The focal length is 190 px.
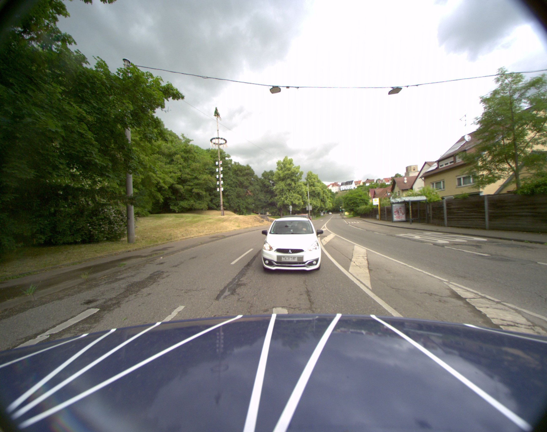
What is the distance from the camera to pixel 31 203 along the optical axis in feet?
20.2

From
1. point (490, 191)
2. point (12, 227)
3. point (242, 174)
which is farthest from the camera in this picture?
point (242, 174)

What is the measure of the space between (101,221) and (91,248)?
63.7 inches

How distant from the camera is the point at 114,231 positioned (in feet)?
34.8

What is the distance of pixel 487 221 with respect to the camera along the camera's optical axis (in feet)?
37.0

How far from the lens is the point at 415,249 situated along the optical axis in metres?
8.45

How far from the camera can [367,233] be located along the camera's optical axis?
15698mm

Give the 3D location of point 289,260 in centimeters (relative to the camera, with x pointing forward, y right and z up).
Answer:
(472, 36, -104)

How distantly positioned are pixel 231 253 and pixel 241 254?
0.58 metres

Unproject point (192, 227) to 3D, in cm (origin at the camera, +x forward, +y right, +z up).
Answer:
(1846, -791, -89)

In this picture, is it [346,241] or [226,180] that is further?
[226,180]

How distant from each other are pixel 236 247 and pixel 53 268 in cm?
653

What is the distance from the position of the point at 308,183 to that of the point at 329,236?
40916 millimetres

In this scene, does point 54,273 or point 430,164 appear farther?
point 430,164

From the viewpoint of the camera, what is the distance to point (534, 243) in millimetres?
7763

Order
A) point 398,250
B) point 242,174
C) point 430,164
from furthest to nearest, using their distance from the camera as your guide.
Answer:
point 242,174, point 430,164, point 398,250

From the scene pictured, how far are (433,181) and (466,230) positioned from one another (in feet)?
69.3

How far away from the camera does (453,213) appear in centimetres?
1365

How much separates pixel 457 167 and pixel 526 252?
927 inches

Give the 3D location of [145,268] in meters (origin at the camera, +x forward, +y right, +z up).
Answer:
(6.64, -4.48, -1.73)

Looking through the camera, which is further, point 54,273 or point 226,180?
point 226,180

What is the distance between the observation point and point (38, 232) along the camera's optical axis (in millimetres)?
6277

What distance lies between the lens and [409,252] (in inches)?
314
